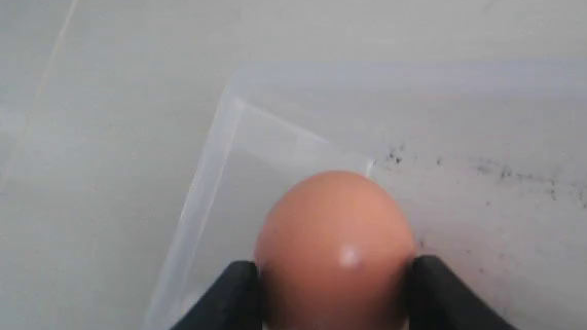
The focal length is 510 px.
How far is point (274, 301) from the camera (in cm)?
11.3
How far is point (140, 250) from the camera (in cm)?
27.2
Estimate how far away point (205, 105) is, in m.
0.27
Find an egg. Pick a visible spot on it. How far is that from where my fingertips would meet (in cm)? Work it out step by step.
Where the fingertips would meet: pixel (333, 300), depth ≈ 12.0 cm
Egg: pixel (336, 243), depth ≈ 10.9 cm
Ahead = object depth - fingertip depth = 10.9 - 12.0 = -1.1 cm
Right of the fingertips ≈ 0.0 cm
Down from the fingertips ≈ -1.5 cm
Distance = √(ahead² + right² + down²) = √((-1.1)² + 0.0² + (-1.5)²) = 1.9 cm
